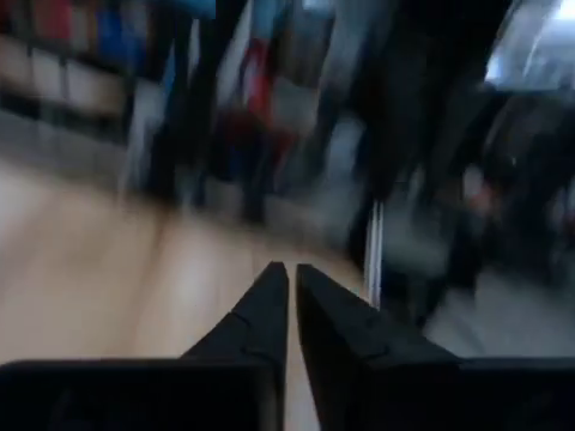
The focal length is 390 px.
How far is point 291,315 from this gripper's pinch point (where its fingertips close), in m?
0.356

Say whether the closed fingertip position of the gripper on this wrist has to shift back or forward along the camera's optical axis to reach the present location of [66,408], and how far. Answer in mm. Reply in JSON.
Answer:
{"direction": "back", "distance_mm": 76}

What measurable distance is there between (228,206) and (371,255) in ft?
0.846

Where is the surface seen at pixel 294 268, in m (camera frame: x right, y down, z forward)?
(0.009, 0.079, 0.575)

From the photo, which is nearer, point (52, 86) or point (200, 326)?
point (200, 326)

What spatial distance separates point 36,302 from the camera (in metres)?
0.305

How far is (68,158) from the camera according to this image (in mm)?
630

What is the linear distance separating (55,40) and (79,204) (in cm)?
239.2

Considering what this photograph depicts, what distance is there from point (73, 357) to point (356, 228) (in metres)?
0.538

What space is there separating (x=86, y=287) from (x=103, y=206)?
0.200 meters

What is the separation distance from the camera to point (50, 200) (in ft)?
1.553

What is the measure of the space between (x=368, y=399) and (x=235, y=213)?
0.630 meters

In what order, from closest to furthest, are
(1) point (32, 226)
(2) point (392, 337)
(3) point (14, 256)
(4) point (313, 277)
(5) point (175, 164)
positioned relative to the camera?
(2) point (392, 337) < (4) point (313, 277) < (3) point (14, 256) < (1) point (32, 226) < (5) point (175, 164)

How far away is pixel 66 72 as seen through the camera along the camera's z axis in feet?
6.681

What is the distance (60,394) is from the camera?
3.3 cm

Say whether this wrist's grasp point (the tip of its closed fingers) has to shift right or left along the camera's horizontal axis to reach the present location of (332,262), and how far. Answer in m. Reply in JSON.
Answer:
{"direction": "right", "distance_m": 0.073}

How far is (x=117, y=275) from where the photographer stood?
1.262ft

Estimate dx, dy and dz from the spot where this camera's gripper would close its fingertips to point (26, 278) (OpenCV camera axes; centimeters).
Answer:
(-23.3, 3.6, 21.6)

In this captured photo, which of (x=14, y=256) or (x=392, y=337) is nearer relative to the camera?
(x=392, y=337)

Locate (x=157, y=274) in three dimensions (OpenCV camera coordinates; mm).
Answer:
(-143, 65, 416)

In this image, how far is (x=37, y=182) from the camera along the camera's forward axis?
19.86 inches

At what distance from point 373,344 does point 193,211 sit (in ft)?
1.939

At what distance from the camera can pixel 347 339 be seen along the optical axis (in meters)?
0.066

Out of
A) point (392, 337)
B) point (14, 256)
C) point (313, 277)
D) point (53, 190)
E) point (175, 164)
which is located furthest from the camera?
point (175, 164)

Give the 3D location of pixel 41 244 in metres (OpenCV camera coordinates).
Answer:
(-0.254, 0.030, 0.379)

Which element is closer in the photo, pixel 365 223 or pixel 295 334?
pixel 295 334

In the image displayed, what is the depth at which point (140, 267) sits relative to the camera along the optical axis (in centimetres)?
41.5
